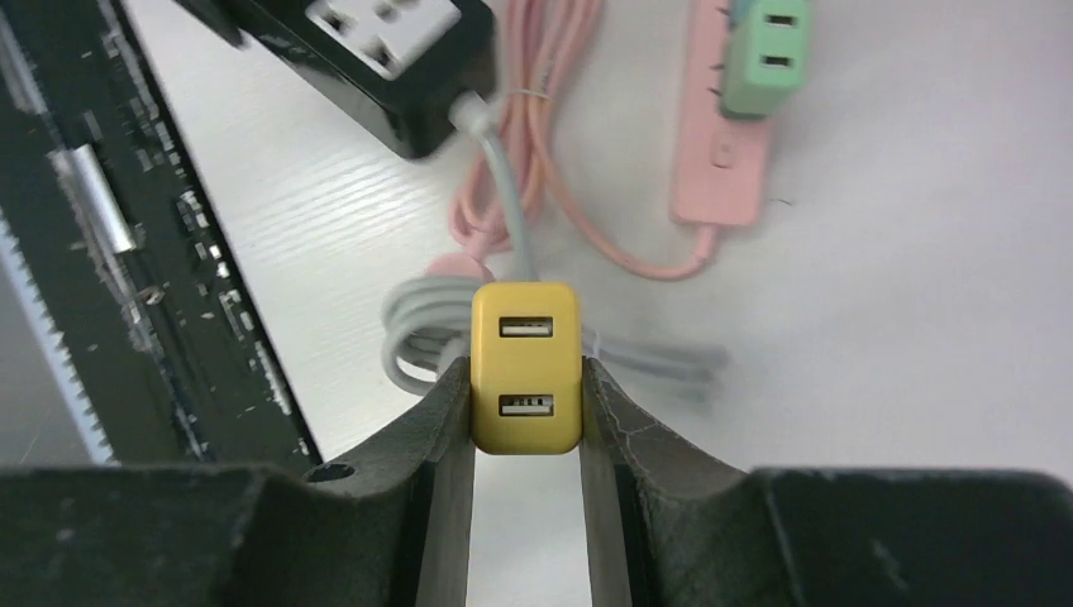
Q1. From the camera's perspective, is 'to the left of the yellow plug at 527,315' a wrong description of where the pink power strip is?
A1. yes

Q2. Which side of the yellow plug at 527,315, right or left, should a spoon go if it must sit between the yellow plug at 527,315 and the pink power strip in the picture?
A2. right

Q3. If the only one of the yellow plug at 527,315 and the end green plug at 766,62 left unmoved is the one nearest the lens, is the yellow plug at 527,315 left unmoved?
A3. yes

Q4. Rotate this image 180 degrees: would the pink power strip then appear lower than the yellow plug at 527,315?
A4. yes

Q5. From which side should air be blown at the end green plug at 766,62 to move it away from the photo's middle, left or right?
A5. left

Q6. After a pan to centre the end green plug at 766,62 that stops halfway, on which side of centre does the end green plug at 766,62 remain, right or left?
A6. right

